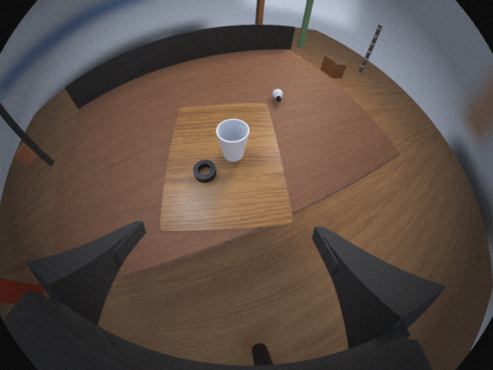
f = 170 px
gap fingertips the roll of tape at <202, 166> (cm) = 34.4
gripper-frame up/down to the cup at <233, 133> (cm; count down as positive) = -4.1
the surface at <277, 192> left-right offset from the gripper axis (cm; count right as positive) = 8.5
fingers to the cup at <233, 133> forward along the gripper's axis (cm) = 36.0
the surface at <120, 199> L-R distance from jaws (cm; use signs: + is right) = -32.9
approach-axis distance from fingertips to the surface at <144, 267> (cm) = 15.0
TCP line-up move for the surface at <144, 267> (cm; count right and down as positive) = (-21.7, 22.0)
